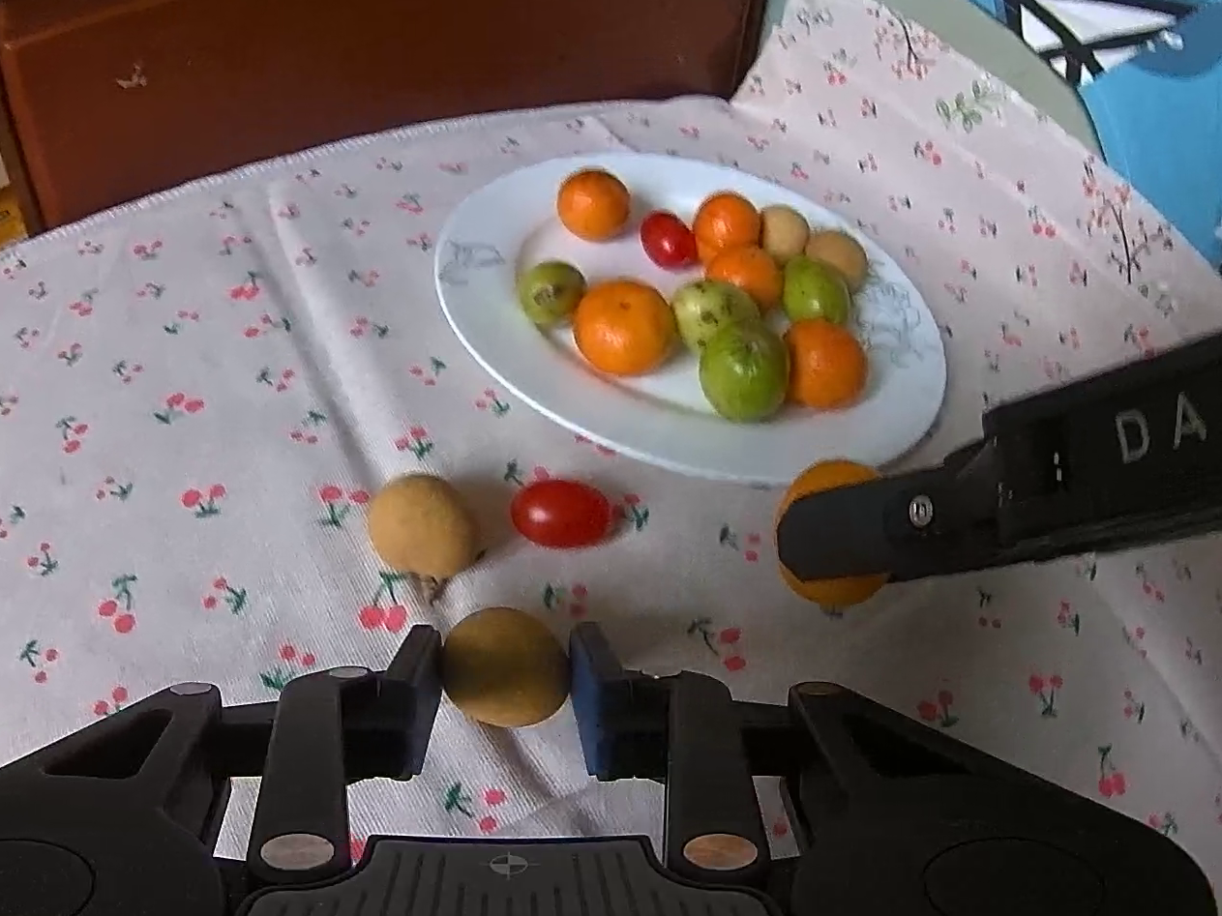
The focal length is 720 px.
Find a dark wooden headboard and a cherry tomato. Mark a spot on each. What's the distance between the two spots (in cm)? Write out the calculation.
Dark wooden headboard: at (354, 22), depth ~ 29.6 cm
Cherry tomato: at (560, 514), depth ~ 19.0 cm
Offset across the image ~ 24.5 cm
Depth offset = 29.6 - 19.0 = 10.6 cm
Straight-line distance = sqrt(offset across the image**2 + depth offset**2) = sqrt(24.5**2 + 10.6**2) = 26.7 cm
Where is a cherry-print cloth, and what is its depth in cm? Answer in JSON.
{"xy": [76, 417], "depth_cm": 22.3}
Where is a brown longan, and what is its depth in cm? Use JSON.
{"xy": [503, 666], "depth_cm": 14.0}
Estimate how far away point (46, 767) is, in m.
0.068
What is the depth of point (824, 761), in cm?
7.7
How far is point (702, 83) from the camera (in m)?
0.411
